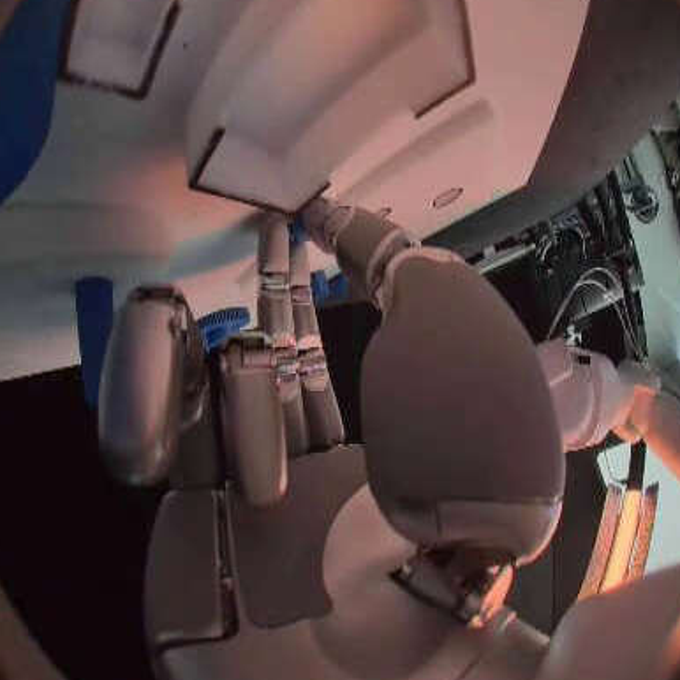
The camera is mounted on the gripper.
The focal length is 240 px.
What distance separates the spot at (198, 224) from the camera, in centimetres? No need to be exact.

The depth is 9 centimetres.

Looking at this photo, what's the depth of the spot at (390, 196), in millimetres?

Its depth is about 117 millimetres.

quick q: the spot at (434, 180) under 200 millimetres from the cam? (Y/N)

Y

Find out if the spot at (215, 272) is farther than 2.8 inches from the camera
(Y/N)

Y

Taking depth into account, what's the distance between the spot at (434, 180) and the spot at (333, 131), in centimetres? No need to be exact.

I get 8 centimetres.

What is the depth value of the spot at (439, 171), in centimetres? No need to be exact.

Close to 11 centimetres.

